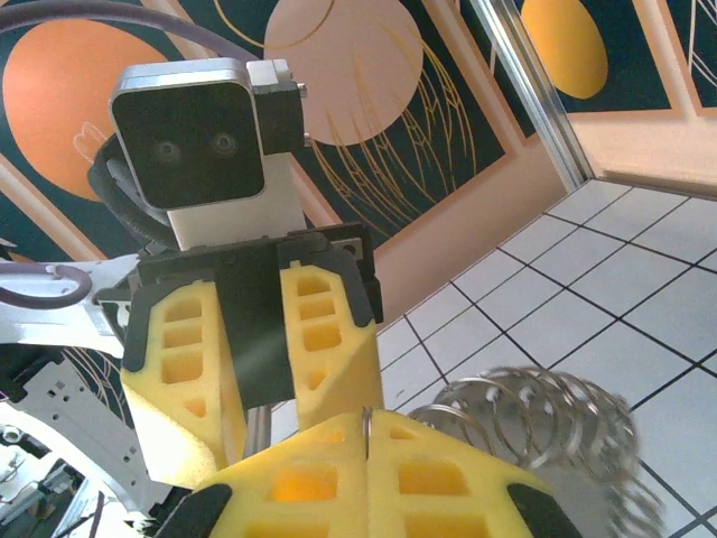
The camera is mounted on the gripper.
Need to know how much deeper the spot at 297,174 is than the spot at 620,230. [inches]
approximately 5.5 inches
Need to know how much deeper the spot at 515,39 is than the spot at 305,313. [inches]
approximately 22.4 inches
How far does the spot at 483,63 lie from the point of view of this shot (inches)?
approximately 29.0 inches
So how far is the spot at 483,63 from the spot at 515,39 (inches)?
approximately 2.3 inches
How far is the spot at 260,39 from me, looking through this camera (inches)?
approximately 26.5 inches
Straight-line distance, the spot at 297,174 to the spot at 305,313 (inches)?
approximately 25.3 inches
